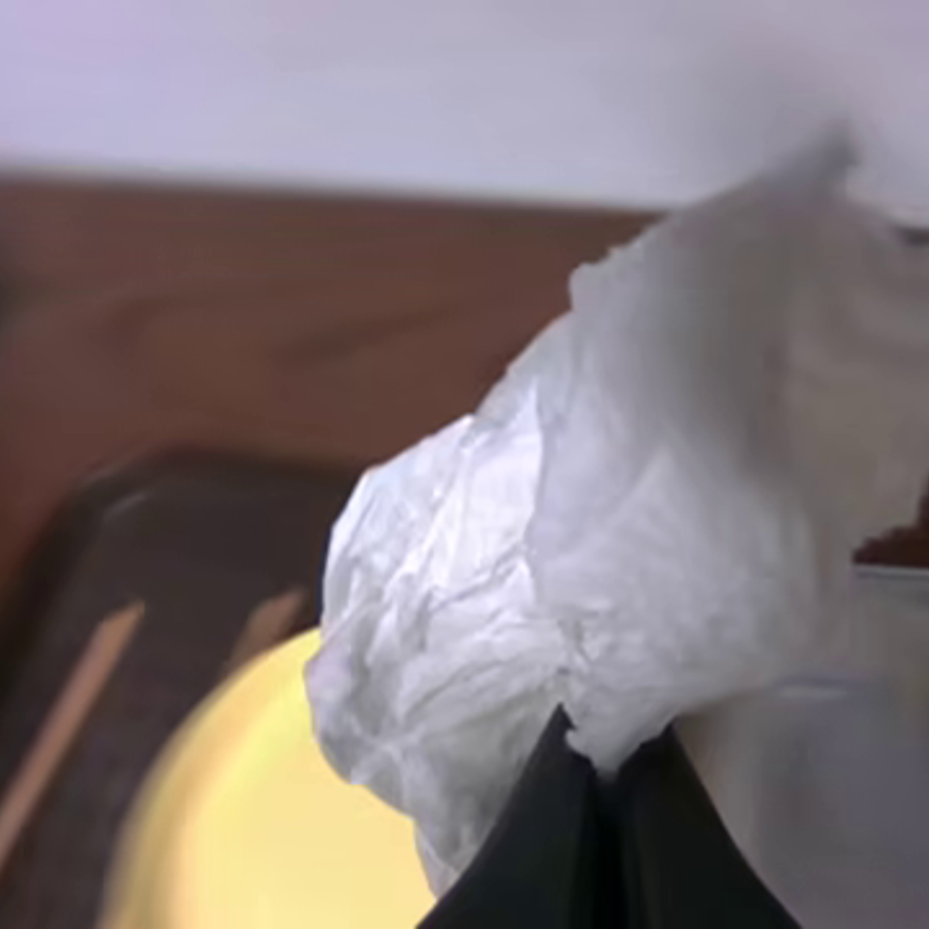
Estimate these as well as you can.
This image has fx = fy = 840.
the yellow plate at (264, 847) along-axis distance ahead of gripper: 5.9 inches
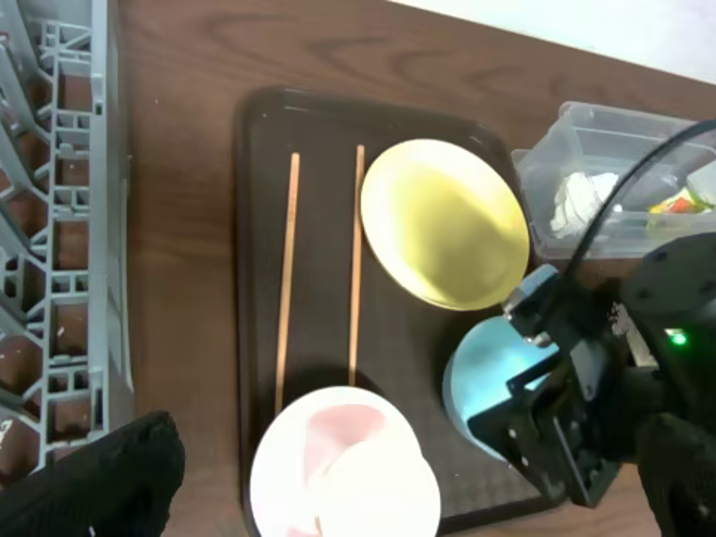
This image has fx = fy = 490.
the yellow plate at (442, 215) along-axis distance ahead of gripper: 15.6 inches
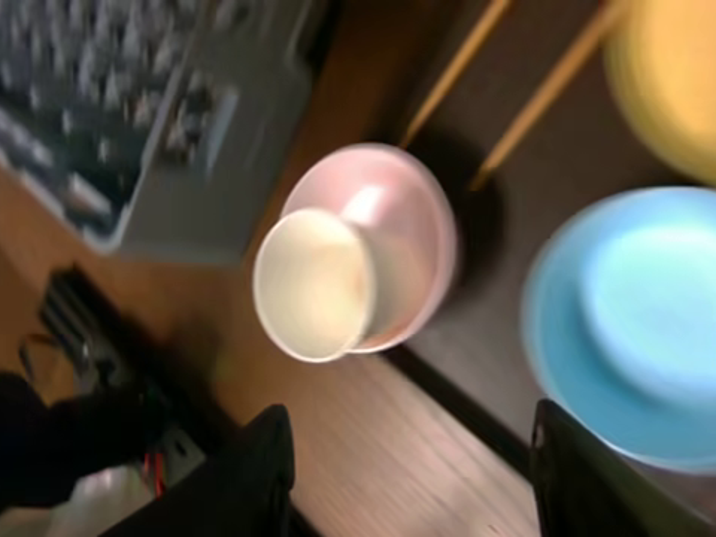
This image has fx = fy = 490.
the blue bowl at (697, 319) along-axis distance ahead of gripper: 5.3 inches
